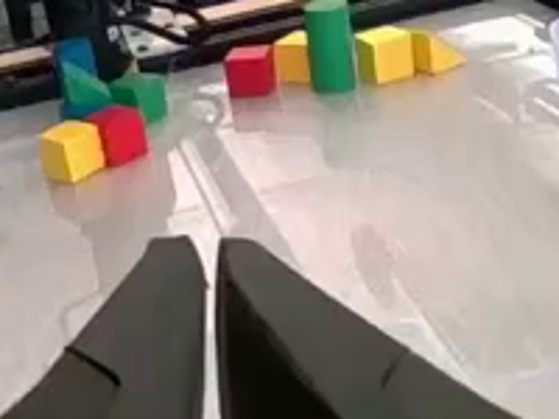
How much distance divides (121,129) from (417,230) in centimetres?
21.8

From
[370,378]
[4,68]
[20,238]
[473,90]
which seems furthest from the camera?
[4,68]

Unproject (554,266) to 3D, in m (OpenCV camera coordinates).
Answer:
(0.118, 0.024, 0.434)

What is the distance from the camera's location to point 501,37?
709 mm

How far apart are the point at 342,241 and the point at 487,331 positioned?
9.6 centimetres

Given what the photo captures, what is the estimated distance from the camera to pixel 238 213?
20.11 inches

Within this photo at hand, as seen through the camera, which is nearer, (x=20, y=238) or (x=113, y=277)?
(x=113, y=277)

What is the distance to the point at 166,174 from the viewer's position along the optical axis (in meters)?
0.568

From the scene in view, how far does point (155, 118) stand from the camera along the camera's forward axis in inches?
25.88

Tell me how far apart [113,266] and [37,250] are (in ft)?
0.176

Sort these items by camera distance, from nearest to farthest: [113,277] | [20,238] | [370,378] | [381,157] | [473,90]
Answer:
1. [370,378]
2. [113,277]
3. [20,238]
4. [381,157]
5. [473,90]

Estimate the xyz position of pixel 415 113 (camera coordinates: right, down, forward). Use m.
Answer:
(0.083, -0.063, 0.606)

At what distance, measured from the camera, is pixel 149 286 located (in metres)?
0.090

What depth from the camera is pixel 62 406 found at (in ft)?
0.215

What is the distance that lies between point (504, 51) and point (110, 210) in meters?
0.321

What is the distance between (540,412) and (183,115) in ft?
1.208

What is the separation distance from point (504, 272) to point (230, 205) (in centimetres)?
15.7

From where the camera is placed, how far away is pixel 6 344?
1.377ft

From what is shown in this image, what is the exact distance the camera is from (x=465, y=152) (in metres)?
0.547

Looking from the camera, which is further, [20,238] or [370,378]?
[20,238]

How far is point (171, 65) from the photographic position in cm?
75.7

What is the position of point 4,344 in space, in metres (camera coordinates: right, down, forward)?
(-0.130, 0.064, 0.420)

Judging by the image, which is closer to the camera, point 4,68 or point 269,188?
point 269,188
